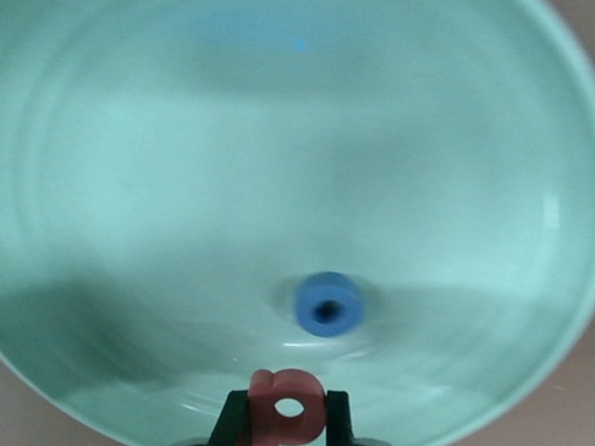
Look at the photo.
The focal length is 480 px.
Input: Work out how far the green plate at x=69, y=246 is from the camera's viewpoint. Use a full sentence.
Output: Looking through the camera, the green plate at x=69, y=246 is about 6.2in away.
Input: Work out how far the surface at x=135, y=409 is from the camera's viewpoint. Use a full sentence.
Output: Looking through the camera, the surface at x=135, y=409 is about 7.1in away.
Input: Work out how far the surface at x=136, y=10 is from the camera's viewpoint. Use a full sentence.
Output: Looking through the camera, the surface at x=136, y=10 is about 4.7in away.
Input: Work out how far the surface at x=141, y=116 is from the camera's viewpoint. Use a full sentence.
Output: Looking through the camera, the surface at x=141, y=116 is about 5.4in away.
Input: Work out how far the surface at x=397, y=226 is from the camera's viewpoint. Use a full sentence.
Output: Looking through the camera, the surface at x=397, y=226 is about 6.0in away.
Input: Work out how far the surface at x=556, y=430 is from the camera's viewpoint. Use a full sentence.
Output: Looking through the camera, the surface at x=556, y=430 is about 8.4in away.
Input: What's the distance from my viewpoint to the surface at x=572, y=266? Use a full sentence.
Output: The distance from the camera to the surface at x=572, y=266 comes out to 5.5in.
